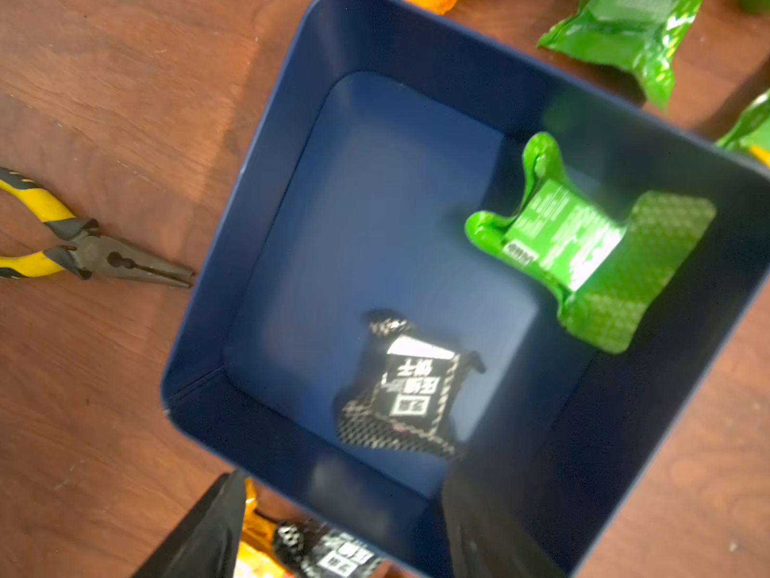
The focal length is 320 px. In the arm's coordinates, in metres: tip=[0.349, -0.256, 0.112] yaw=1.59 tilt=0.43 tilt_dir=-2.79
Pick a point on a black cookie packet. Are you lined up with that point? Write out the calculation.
Black cookie packet: pixel (413, 374)
Where the gripper would land: (371, 383)
Error right in the image ≈ 0.023 m
Error up in the image ≈ 0.007 m
Image right, in the arm's axes = (cos(yaw), sin(yaw)) = (cos(1.59), sin(1.59)) = (-0.019, 1.000)
Image up, in the arm's axes = (-sin(yaw), cos(yaw)) = (-1.000, -0.019)
Move = error right · image right + error up · image up = 0.023 · (-0.019, 1.000) + 0.007 · (-1.000, -0.019) = (-0.007, 0.023) m
Target = tip + move = (0.349, -0.256) + (-0.007, 0.023) = (0.342, -0.233) m
Distance to move = √((-0.007)² + 0.023²) = 0.024 m
Lined up (within 0.02 m)? 0.024 ≥ 0.02, so no
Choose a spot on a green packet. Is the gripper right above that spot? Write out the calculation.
Green packet: pixel (606, 266)
Where the gripper would land: (371, 383)
Error right in the image ≈ 0.112 m
Error up in the image ≈ 0.059 m
Image right, in the arm's axes = (cos(yaw), sin(yaw)) = (cos(1.59), sin(1.59)) = (-0.019, 1.000)
Image up, in the arm's axes = (-sin(yaw), cos(yaw)) = (-1.000, -0.019)
Move = error right · image right + error up · image up = 0.112 · (-0.019, 1.000) + 0.059 · (-1.000, -0.019) = (-0.061, 0.111) m
Target = tip + move = (0.349, -0.256) + (-0.061, 0.111) = (0.288, -0.145) m
Distance to move = √((-0.061)² + 0.111²) = 0.127 m
Lined up (within 0.02 m)? 0.127 ≥ 0.02, so no
